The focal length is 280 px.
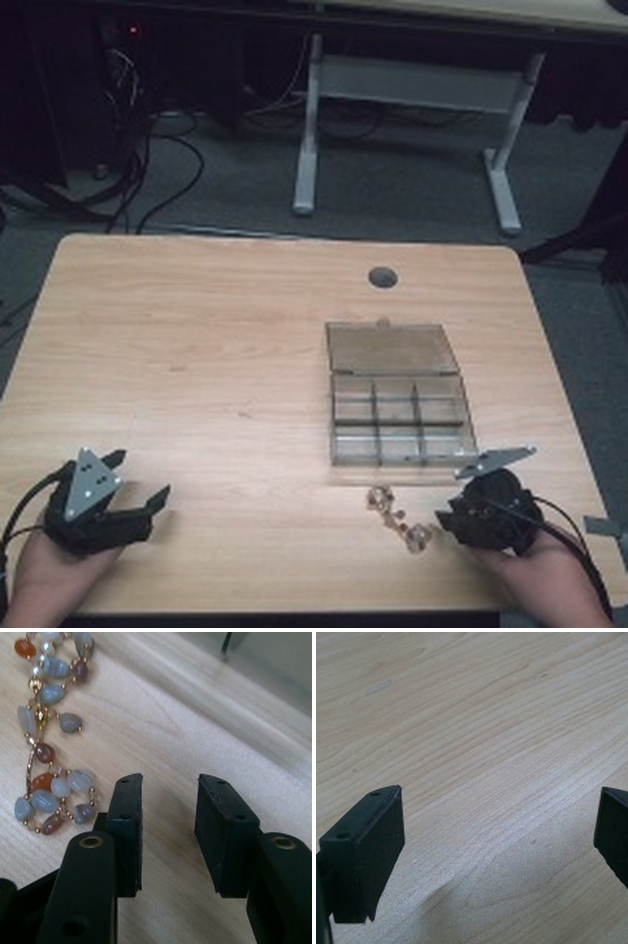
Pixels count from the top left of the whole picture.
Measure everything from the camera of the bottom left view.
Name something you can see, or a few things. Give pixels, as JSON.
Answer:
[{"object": "bracelet", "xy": [49, 762]}]

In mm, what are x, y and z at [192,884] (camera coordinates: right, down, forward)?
(15, 39, 113)

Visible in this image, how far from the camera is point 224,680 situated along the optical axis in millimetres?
127

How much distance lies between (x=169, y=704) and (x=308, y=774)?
66mm

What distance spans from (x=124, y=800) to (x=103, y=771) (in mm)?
42

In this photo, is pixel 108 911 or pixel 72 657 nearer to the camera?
pixel 108 911

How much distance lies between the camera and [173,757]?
0.399 ft

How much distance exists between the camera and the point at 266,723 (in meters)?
0.124

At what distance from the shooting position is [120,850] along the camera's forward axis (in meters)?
0.076

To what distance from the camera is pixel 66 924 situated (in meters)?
0.049

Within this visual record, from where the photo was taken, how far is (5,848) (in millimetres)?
115

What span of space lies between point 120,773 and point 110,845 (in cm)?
5.5

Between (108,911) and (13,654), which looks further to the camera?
(13,654)

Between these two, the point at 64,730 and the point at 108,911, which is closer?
the point at 108,911

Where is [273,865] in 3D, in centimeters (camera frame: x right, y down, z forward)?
(2.6, 1.7, 6.4)

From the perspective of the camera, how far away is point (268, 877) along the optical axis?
2.54 inches

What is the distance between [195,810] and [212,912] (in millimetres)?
41

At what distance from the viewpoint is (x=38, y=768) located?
0.121 m
